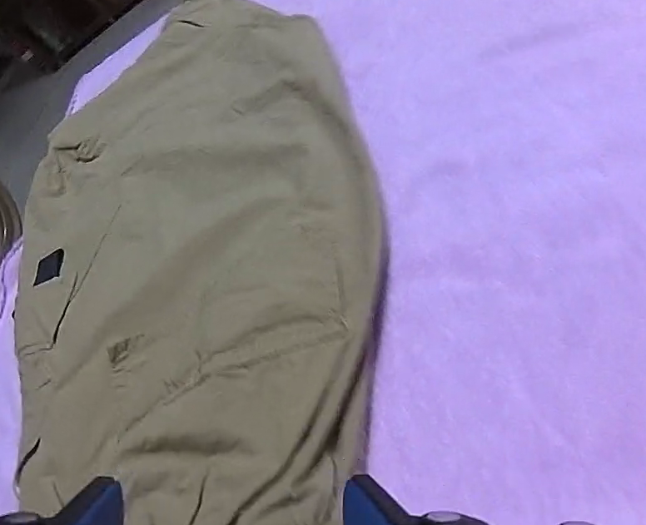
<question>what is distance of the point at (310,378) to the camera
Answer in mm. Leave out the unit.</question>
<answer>253</answer>
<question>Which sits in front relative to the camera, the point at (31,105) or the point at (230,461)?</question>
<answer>point at (230,461)</answer>
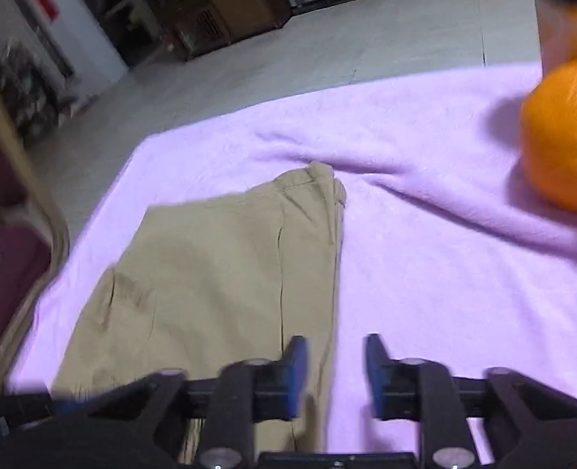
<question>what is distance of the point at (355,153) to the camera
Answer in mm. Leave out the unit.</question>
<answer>330</answer>
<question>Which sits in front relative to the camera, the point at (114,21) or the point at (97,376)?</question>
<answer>point at (97,376)</answer>
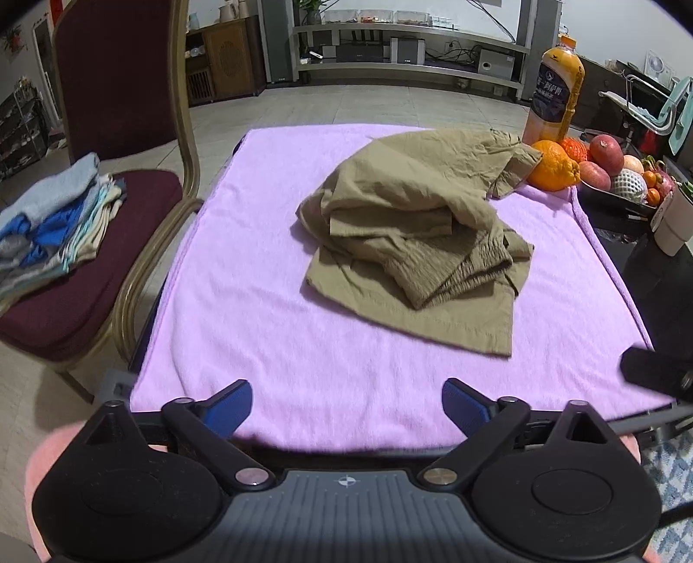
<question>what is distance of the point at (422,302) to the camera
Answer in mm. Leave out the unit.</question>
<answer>316</answer>
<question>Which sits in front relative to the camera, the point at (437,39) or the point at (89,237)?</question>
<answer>point at (89,237)</answer>
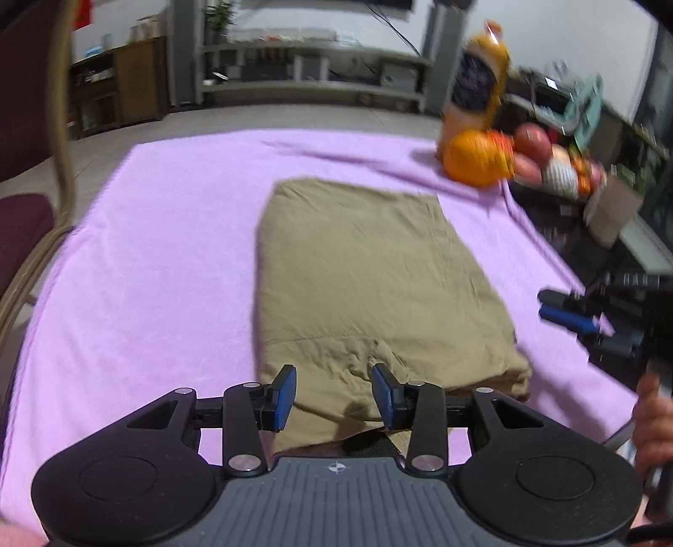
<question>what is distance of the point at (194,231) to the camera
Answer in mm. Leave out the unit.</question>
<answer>301</answer>
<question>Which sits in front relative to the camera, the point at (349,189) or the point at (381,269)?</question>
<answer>point at (381,269)</answer>
